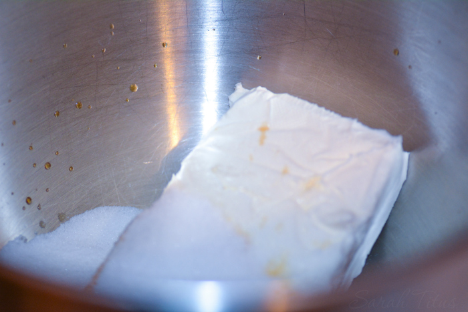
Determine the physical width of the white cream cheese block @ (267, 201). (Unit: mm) 63mm
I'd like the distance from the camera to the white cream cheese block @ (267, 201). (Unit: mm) 155mm
